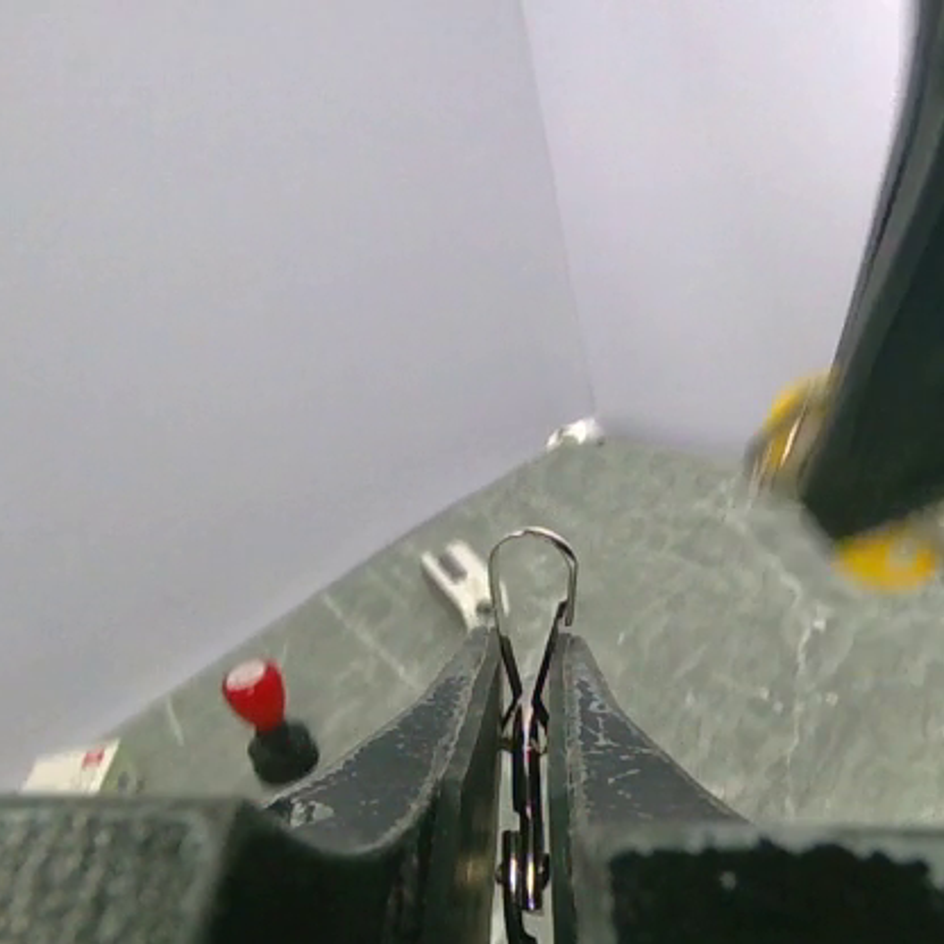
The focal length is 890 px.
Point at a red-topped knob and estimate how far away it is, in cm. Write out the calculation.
Pixel: (257, 681)
Endpoints: (254, 661), (254, 729)
Size in the image = 729 - 661 = 68 px
True size ~ 4.1 cm
Depth = focal length * true size / size in the image = 890 * 4.1 / 68 = 53.7 cm
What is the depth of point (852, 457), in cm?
14.8
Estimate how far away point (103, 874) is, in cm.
3.3
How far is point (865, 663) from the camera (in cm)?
54.8
